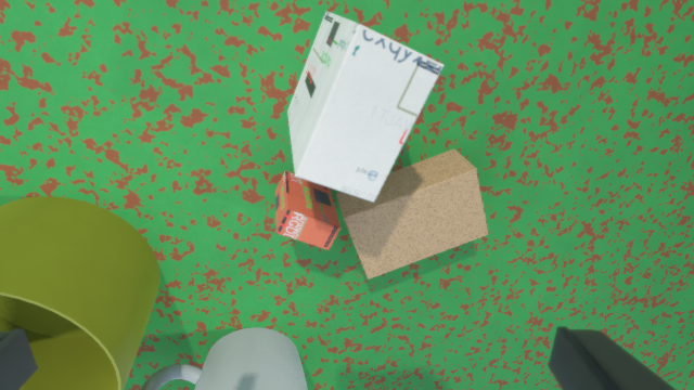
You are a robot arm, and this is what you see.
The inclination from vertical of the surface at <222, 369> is 6 degrees.
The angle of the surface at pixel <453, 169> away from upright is 0 degrees.
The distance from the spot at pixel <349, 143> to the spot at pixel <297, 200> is 8.0 centimetres.
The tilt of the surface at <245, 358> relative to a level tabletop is 84 degrees.
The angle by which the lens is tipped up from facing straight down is 28 degrees.
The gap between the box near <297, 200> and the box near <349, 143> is 3.6 centimetres.
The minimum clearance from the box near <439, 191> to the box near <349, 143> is 3.9 centimetres.
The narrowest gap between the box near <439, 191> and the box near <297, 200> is 0.6 centimetres.
